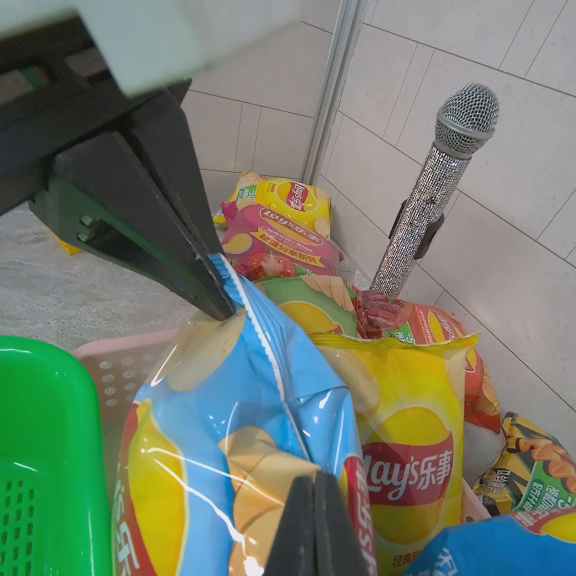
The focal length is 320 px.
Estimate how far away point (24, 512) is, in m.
0.234
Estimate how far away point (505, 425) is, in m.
0.364
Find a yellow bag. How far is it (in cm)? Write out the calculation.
Position in the image: (299, 200)
Edge pixels: (229, 197), (330, 211)
Apparent span = √((330 − 229)² + (211 − 197)²) = 102 px
Actual span ≈ 18.2 cm
Depth = focal length × actual span / apparent span = 320 × 18.2 / 102 = 57.1 cm
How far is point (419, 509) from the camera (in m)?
0.188
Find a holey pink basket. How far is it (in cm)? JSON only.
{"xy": [120, 361], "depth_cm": 26.6}
